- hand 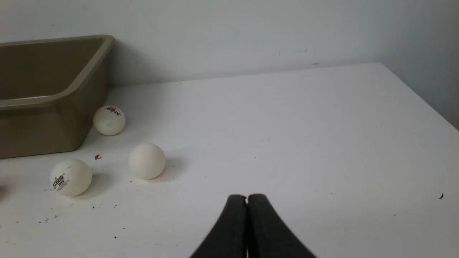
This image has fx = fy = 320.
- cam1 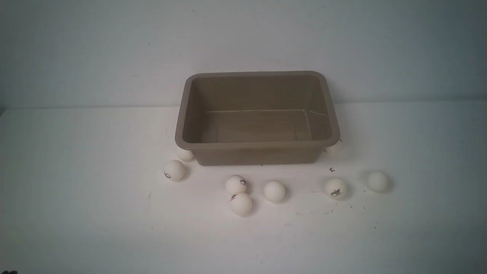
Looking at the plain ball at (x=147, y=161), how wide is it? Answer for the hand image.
0.038 m
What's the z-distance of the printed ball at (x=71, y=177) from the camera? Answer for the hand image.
0.328 m
